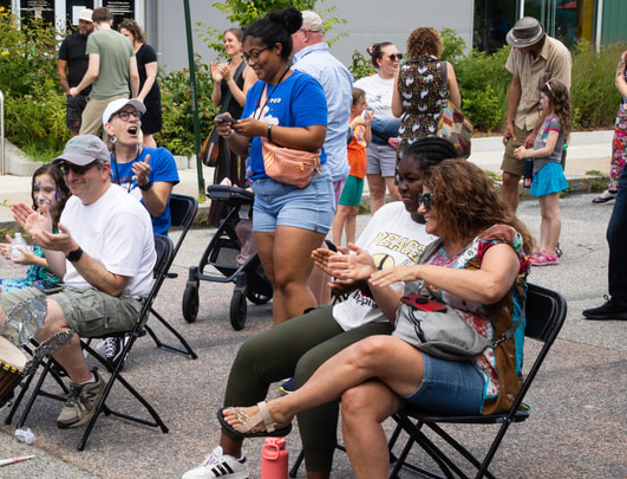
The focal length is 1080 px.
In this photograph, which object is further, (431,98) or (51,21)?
(51,21)

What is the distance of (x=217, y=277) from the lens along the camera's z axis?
7.05 meters

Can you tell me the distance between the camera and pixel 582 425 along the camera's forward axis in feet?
17.1

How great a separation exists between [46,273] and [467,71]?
45.1 ft

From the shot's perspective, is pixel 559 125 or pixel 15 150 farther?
pixel 15 150

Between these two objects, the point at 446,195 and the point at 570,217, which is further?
the point at 570,217

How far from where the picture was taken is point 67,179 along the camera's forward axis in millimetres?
4996

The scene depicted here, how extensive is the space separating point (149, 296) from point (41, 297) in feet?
1.77

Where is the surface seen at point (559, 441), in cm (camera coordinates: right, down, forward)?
(113, 93, 498)

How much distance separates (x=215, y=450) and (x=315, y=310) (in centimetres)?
71

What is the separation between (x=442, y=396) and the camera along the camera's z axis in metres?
3.71

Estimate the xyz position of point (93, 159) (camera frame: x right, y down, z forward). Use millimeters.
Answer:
(-1020, -373, 5006)

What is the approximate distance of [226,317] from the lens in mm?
7311

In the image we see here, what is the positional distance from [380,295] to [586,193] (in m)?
10.4

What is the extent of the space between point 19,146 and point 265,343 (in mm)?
10867

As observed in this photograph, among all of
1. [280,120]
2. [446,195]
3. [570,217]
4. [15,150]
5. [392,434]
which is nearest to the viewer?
[446,195]

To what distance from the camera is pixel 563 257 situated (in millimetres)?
9533

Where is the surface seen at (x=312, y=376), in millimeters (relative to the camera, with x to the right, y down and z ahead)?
(-4, 491, 3865)

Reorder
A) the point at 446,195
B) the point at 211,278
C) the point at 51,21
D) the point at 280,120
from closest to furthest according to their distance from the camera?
the point at 446,195, the point at 280,120, the point at 211,278, the point at 51,21

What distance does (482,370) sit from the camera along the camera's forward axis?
3.80 meters

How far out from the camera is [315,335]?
4.37 meters

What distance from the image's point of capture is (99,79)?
12.4m

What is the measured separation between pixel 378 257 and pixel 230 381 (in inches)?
31.2
